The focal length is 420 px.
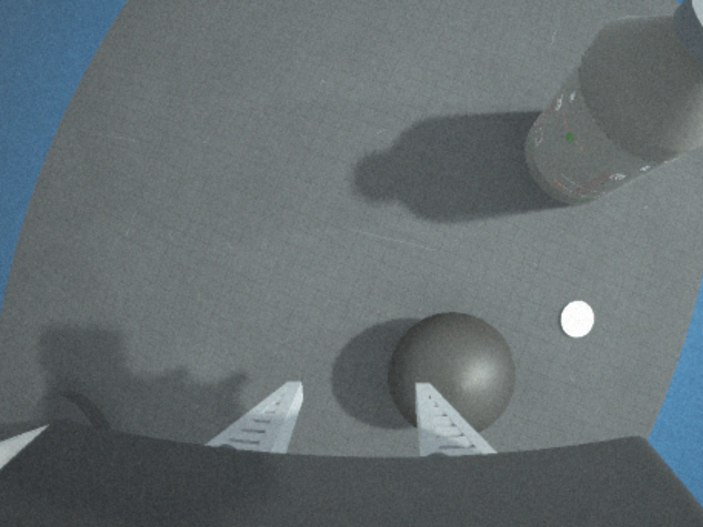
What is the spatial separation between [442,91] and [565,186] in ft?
0.331

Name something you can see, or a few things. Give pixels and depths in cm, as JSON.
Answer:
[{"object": "bottle", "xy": [639, 97], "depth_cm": 12.2}, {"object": "coin", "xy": [577, 318], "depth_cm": 23.2}, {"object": "ball", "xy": [454, 367], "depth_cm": 18.0}]

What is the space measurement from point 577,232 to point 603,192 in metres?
0.040

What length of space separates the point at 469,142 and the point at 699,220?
0.176 meters

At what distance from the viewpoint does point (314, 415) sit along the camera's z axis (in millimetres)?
252

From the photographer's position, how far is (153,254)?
0.900 feet

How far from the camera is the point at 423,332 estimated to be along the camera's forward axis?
0.648 feet

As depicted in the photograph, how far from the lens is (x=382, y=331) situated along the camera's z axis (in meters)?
0.250

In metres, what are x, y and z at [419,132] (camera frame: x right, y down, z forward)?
(0.042, -0.082, 0.255)

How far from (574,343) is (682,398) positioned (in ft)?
3.643

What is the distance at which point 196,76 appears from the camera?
28.1 cm

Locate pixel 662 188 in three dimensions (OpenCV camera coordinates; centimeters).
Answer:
(21.0, -5.2, 23.0)

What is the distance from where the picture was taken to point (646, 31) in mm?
112

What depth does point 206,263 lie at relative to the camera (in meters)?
0.268

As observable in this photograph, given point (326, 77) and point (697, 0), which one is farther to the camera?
point (326, 77)

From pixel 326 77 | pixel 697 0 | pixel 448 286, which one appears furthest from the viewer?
pixel 326 77

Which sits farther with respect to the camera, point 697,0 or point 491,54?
point 491,54

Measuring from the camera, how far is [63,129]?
0.975 ft
